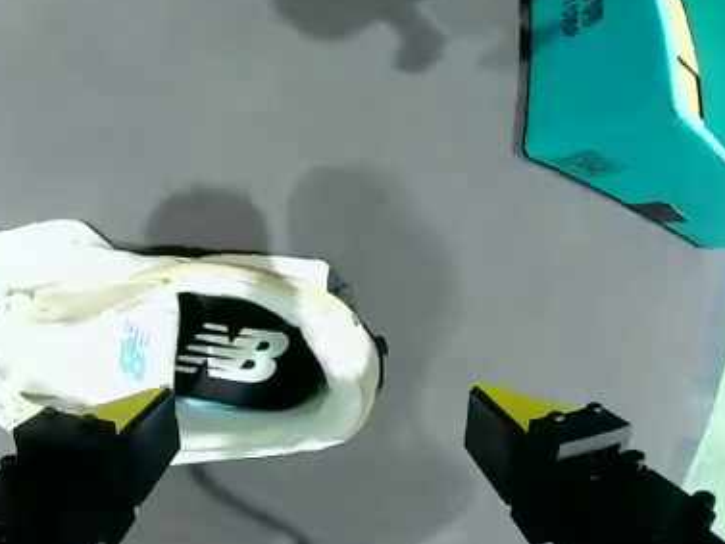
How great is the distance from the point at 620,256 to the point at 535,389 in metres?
0.14

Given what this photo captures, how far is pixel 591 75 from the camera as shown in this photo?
0.685ft

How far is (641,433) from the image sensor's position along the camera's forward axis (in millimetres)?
340

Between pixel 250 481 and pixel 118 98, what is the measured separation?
0.876 ft

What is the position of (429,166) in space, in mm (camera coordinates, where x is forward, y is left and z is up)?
(260, -45, 69)

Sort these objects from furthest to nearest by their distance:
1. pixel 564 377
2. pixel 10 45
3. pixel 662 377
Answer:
pixel 662 377 → pixel 564 377 → pixel 10 45

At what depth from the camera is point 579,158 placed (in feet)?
0.81

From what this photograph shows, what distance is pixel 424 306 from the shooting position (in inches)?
10.40

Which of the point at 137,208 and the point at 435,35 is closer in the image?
the point at 137,208

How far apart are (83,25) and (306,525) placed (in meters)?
0.39

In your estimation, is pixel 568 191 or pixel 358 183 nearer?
pixel 358 183

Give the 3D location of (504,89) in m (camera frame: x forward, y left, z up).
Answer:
(0.273, -0.110, 0.135)

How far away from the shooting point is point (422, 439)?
271mm

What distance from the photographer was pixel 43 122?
0.636 feet

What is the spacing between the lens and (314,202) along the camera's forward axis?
0.797 feet

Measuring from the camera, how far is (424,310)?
0.26m

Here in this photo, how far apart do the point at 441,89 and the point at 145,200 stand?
0.21 metres

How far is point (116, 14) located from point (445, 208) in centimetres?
26.6

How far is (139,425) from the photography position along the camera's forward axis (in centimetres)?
8.1

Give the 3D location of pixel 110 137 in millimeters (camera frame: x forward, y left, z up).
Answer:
(208, 155, 83)

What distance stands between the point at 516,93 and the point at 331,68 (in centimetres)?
14.3

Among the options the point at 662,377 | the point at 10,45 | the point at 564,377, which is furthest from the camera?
the point at 662,377

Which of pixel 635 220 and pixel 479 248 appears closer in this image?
pixel 479 248
